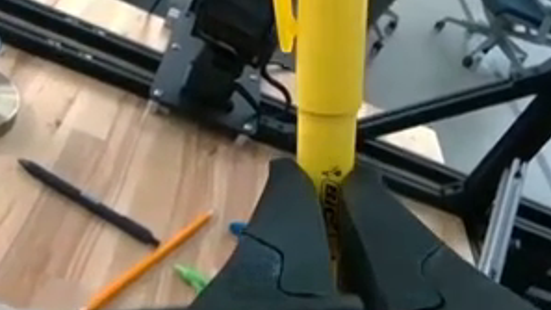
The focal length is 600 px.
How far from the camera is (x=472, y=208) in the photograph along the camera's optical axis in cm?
76.3

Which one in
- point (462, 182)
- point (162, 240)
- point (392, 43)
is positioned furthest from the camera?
point (392, 43)

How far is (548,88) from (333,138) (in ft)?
2.07

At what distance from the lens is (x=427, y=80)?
10.307ft

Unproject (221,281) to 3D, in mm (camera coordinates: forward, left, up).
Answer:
(68, 6, -14)

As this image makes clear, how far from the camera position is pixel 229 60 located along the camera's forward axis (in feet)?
2.18

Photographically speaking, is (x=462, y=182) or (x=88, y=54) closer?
(x=88, y=54)

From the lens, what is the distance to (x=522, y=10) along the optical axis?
350.1 centimetres

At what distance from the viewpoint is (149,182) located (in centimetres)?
59.9

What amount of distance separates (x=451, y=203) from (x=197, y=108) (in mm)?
343

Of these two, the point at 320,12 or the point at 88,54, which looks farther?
the point at 88,54

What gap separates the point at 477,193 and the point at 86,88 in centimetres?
48.3

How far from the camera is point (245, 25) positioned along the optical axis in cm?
60.5

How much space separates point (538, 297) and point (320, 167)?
33.02 inches

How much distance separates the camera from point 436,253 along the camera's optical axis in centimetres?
7.3

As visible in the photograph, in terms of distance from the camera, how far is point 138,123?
2.139 ft

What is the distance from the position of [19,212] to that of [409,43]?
10.331ft

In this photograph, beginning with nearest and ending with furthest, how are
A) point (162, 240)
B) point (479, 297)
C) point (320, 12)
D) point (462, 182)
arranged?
point (479, 297) < point (320, 12) < point (162, 240) < point (462, 182)

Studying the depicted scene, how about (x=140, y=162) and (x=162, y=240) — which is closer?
(x=162, y=240)

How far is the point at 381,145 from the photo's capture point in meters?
0.78

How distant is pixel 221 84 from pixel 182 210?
161 mm

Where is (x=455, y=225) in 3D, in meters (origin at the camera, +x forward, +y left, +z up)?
(0.765, -0.227, -0.088)

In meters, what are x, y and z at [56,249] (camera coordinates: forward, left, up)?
(0.499, 0.177, -0.076)
